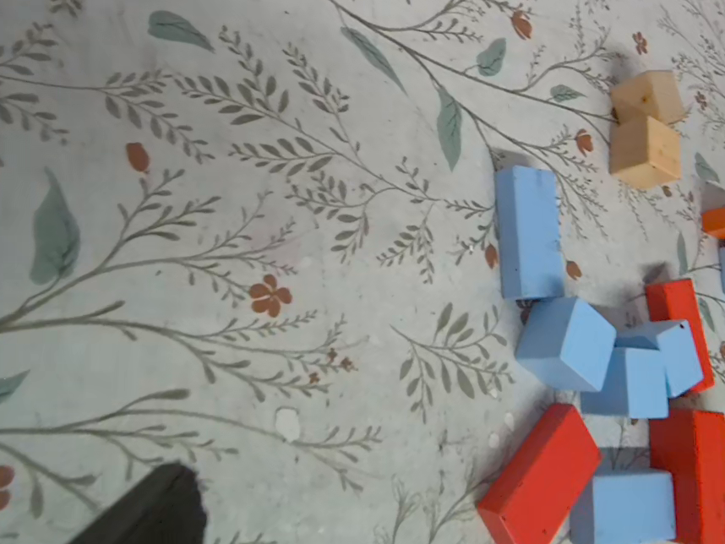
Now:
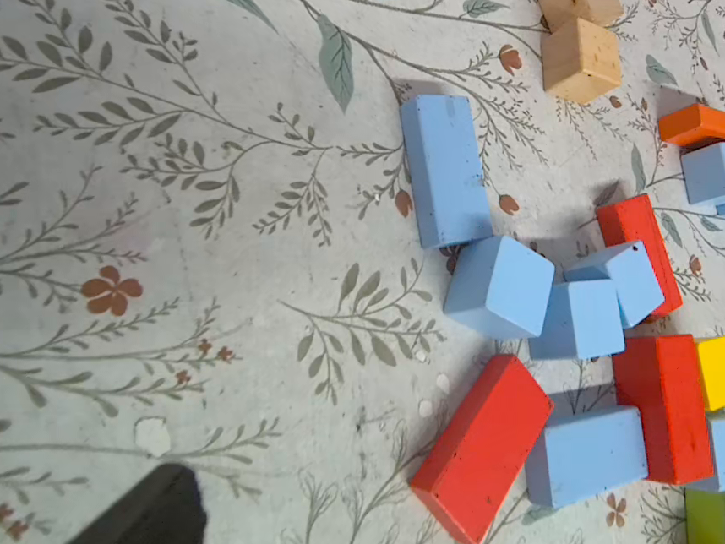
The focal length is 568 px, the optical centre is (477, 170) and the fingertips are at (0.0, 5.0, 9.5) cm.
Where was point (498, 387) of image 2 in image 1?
[559, 431]
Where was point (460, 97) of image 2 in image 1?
[544, 170]
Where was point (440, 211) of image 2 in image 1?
[524, 268]
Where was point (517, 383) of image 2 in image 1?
[574, 430]
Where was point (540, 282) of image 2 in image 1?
[604, 343]
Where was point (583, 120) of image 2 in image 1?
[639, 204]
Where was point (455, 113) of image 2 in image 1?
[542, 184]
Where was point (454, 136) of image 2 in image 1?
[540, 204]
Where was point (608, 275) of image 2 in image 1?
[658, 347]
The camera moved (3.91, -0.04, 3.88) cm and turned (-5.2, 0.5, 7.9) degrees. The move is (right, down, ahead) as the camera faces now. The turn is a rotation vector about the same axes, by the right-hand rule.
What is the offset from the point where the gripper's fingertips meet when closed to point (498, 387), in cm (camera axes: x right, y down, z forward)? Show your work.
Match in image 1: (559, 431)
Lens distortion: small
Without the rotation = (559, 431) rotated by (5.2, -0.5, -7.9) degrees = (581, 358)
Parallax in x = 581 − 498 = 83 px
Pixels from centre = 581 − 477 = 104 px
Depth = (focal length × move right − pixels from centre × move ahead) ÷ parallax = (568 × 3.91 − 104 × 3.88) ÷ 83 = (2220.88 − 403.52) ÷ 83 = 1817.36 ÷ 83 = 21.9 cm
Right of the camera ≈ 0.8 cm
Down from the camera ≈ 7.9 cm
Offset = (right, down, depth) − fingertips = (0.8, 7.9, 21.9) − (0.0, 5.0, 9.5) = (0.8, 2.9, 12.4) cm
Is that point where the fingertips would close? no
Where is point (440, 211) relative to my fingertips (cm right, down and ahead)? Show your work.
Match in image 1: (524, 268)
Lens distortion: small
Without the rotation = (524, 268) rotated by (5.2, -0.5, -7.9) degrees = (528, 209)
Parallax in x = 528 − 440 = 88 px
Pixels from centre = 528 − 477 = 51 px
Depth = (focal length × move right − pixels from centre × move ahead) ÷ parallax = (568 × 3.91 − 51 × 3.88) ÷ 88 = (2220.88 − 197.88) ÷ 88 = 2023 ÷ 88 = 23.0 cm
Right of the camera = (x − centre x) × depth ÷ focal length = (440 − 477) × 23.0 ÷ 568 = -1.5 cm
Down from the camera = (y − centre y) × depth ÷ focal length = (211 − 170) × 23.0 ÷ 568 = 1.7 cm
Offset = (right, down, depth) − fingertips = (-1.5, 1.7, 23.0) − (0.0, 5.0, 9.5) = (-1.5, -3.3, 13.5) cm
Is that point where the fingertips would close? no
